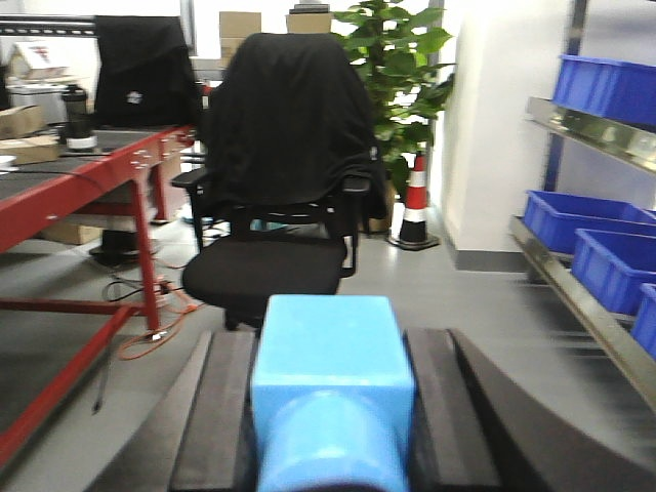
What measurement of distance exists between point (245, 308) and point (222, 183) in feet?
1.695

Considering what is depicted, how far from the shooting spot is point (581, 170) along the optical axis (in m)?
2.314

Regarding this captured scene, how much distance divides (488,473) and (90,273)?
269.4 cm

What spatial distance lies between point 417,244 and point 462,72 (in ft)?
3.030

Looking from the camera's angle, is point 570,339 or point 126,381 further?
point 570,339

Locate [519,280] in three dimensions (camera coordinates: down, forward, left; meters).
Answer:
(0.245, 2.450, -0.933)

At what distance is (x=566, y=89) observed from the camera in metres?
1.751

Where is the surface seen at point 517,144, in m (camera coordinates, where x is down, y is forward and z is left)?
(-0.383, 2.283, -0.860)

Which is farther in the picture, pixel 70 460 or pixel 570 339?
pixel 570 339

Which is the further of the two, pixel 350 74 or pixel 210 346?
pixel 350 74

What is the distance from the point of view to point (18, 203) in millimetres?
1219

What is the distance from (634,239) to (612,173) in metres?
0.696

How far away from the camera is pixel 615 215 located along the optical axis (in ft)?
7.021

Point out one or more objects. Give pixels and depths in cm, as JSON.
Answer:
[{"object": "light-blue block", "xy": [330, 343], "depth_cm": 9.8}]

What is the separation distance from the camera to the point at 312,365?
0.299ft

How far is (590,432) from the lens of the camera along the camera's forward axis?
154.7cm

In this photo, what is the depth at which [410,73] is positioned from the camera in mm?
2550

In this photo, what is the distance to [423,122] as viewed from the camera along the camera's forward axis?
2.869 m
